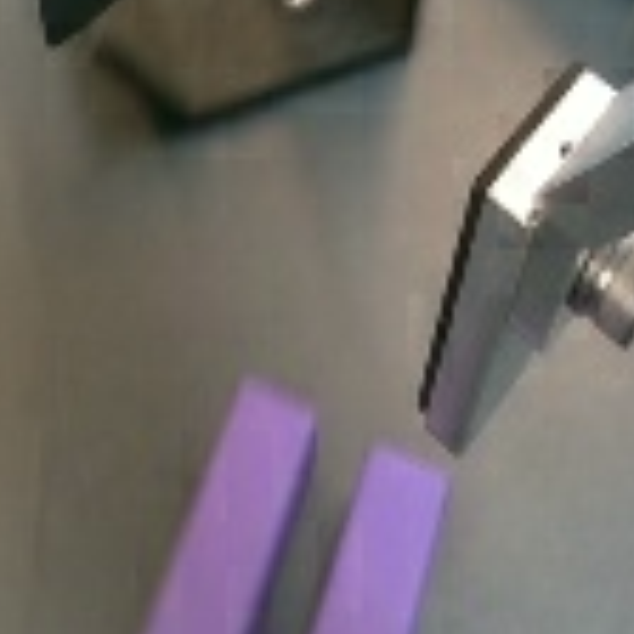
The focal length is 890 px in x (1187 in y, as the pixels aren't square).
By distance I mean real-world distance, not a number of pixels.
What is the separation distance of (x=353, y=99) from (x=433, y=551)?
0.420ft

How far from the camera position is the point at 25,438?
22.5 centimetres

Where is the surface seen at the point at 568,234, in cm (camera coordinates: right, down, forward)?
(3.0, -0.7, 11.1)

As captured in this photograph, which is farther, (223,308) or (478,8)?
(478,8)

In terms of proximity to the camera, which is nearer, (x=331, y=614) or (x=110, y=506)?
(x=331, y=614)

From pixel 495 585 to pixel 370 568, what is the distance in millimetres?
39

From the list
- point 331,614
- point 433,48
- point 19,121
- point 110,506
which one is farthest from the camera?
point 433,48

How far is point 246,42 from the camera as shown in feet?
0.940

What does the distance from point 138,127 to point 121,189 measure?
0.065 ft

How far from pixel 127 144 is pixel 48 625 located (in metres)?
0.119

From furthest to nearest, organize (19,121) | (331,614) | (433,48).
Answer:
1. (433,48)
2. (19,121)
3. (331,614)

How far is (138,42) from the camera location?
0.854ft

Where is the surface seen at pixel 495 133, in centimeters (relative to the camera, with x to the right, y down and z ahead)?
(5.4, -4.3, 28.4)

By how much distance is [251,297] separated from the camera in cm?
25.0

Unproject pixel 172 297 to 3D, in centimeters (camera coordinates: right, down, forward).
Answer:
(-4.1, -0.4, 24.8)

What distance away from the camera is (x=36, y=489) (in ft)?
0.717

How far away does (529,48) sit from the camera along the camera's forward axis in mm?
302

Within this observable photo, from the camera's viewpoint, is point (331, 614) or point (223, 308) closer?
point (331, 614)

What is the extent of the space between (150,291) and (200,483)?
0.049 m

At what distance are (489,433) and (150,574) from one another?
0.091 metres

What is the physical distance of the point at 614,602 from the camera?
0.217m

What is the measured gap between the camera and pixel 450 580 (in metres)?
0.217

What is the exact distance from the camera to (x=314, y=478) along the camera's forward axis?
0.226 metres
